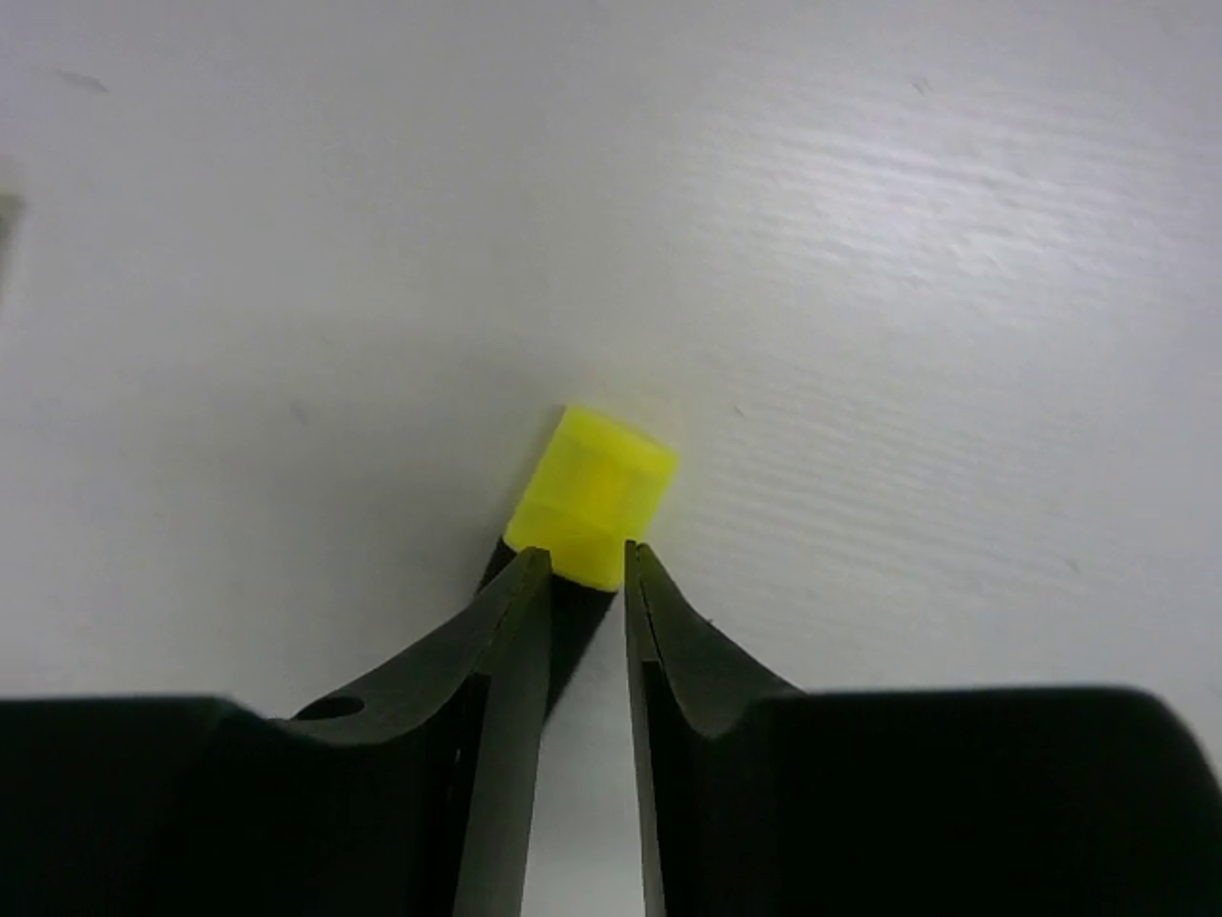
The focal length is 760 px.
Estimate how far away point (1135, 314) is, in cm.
15.5
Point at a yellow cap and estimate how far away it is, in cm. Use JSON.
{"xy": [592, 497], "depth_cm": 15.4}
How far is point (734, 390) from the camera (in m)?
0.162
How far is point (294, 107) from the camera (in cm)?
15.6
